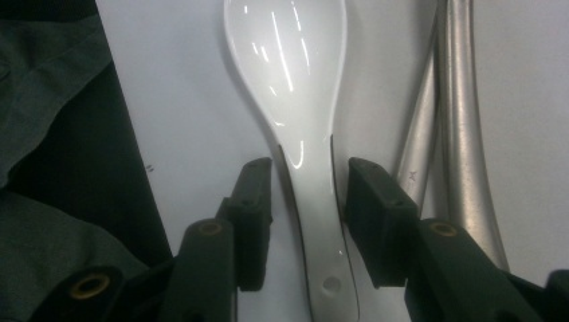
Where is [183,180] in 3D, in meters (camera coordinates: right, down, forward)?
(-0.039, 0.008, 0.114)

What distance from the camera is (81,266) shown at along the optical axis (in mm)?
166

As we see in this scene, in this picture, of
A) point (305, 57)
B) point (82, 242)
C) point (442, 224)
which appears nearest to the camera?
point (442, 224)

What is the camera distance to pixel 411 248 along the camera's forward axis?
0.065 meters

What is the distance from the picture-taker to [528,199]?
109mm

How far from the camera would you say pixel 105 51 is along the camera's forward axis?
186mm

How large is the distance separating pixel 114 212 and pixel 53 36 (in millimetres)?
135

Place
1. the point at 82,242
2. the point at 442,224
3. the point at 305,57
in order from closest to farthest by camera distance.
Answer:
the point at 442,224 → the point at 305,57 → the point at 82,242

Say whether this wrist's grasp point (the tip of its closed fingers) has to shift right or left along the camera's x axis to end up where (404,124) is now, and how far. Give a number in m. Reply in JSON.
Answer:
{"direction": "right", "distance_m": 0.038}

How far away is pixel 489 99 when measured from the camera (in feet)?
0.369

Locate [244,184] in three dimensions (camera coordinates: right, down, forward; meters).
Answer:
(-0.011, 0.006, 0.080)

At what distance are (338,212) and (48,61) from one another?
208 mm

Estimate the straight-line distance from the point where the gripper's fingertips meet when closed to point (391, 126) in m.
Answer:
0.038

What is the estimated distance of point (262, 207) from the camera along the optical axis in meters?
0.072

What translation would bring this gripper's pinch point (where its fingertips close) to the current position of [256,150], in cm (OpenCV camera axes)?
(-1.9, -1.0, 0.2)

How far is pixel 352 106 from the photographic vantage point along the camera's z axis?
114 mm

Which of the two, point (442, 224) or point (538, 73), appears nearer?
point (442, 224)

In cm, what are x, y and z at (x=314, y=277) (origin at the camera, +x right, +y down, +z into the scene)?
(1.0, 3.9, 9.9)

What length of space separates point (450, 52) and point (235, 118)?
85 mm

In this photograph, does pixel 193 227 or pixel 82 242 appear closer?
pixel 193 227

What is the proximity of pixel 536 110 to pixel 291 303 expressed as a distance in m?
0.119

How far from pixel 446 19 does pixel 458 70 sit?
0.019m

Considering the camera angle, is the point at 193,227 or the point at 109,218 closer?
the point at 193,227

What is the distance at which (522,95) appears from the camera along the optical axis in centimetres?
11.2

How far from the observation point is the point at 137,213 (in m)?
0.165

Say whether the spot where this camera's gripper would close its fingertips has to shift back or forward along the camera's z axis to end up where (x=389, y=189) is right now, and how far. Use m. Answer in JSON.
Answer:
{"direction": "back", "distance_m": 0.039}
